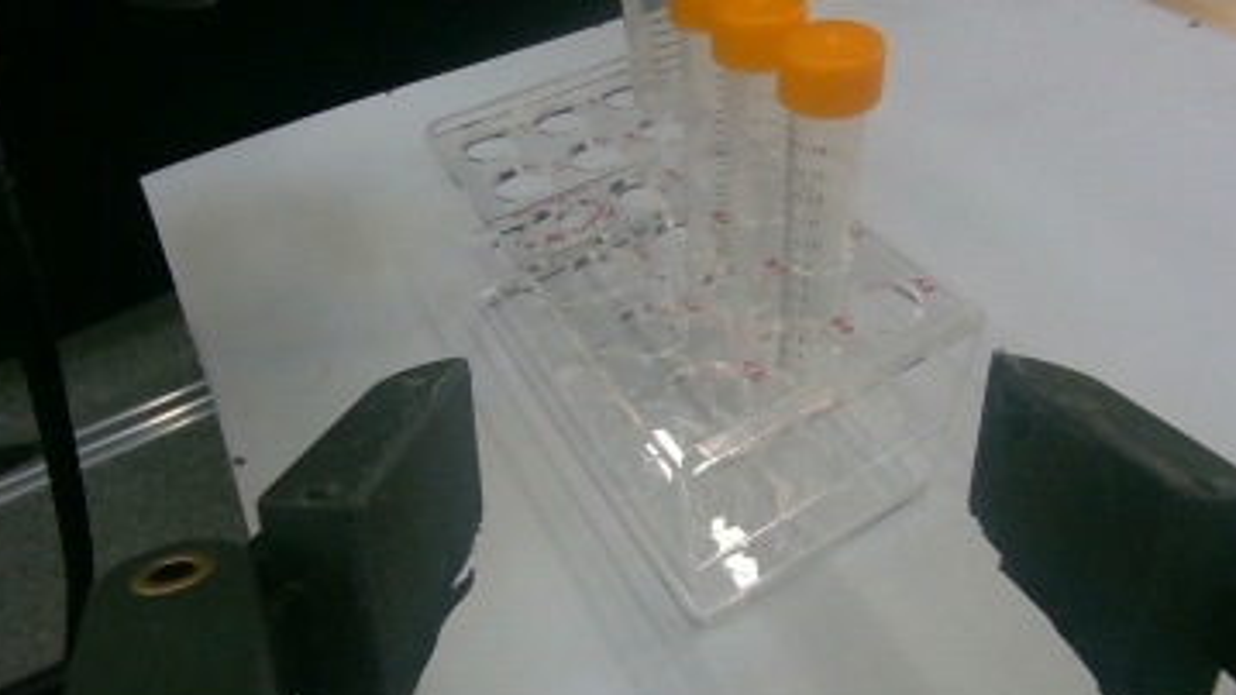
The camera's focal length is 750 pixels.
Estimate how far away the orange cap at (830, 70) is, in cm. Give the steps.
Actual size ≈ 2.0 cm
Edges: (779, 70), (883, 70)
Size in the image = 883 − 779 = 104 px
Depth = focal length × actual size / size in the image = 750 × 2.0 / 104 = 14.4 cm
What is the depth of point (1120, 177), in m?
0.310
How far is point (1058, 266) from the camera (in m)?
0.278
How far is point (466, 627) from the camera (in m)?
0.203
